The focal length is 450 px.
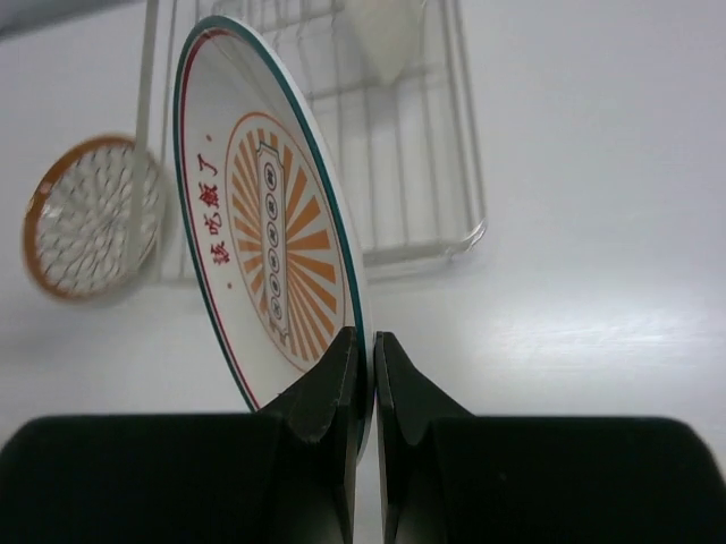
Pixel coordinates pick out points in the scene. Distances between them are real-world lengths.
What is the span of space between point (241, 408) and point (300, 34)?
1.414 feet

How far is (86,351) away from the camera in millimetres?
517

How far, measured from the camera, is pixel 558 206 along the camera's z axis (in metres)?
0.396

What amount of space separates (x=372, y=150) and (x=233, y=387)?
282mm

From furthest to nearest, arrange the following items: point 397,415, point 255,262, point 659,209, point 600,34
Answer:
1. point 600,34
2. point 659,209
3. point 255,262
4. point 397,415

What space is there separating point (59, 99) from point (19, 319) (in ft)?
1.052

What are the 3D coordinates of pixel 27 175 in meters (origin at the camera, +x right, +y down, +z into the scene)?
(-0.484, -0.145, 0.622)

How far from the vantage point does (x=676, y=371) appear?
34.3cm

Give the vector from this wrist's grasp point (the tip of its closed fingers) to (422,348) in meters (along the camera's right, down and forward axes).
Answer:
(0.049, 0.043, 0.256)

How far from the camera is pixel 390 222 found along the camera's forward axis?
1.444ft

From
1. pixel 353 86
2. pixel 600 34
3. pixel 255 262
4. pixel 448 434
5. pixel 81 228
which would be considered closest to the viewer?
pixel 448 434

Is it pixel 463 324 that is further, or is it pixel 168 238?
pixel 168 238

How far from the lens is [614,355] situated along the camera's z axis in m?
0.358

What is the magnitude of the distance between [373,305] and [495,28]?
309mm

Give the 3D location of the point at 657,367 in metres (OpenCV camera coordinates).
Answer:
(0.225, 0.071, 0.347)

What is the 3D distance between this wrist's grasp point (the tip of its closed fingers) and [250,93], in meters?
0.116

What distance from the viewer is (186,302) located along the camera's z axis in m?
0.492

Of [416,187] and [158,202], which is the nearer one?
[416,187]

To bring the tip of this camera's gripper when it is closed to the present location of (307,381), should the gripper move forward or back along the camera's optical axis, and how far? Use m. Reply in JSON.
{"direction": "back", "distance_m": 0.050}

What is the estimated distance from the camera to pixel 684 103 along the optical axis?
15.08 inches

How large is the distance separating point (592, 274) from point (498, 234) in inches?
3.40

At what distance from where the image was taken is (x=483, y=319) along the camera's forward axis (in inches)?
15.52

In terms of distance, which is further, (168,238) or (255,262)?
(168,238)

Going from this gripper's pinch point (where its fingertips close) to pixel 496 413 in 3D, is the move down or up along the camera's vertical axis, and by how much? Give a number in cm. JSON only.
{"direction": "down", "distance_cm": 9.3}

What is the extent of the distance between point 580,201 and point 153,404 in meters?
0.473

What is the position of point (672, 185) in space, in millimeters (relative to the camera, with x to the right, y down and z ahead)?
(253, -78, 371)

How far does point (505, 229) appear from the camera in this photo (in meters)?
0.405
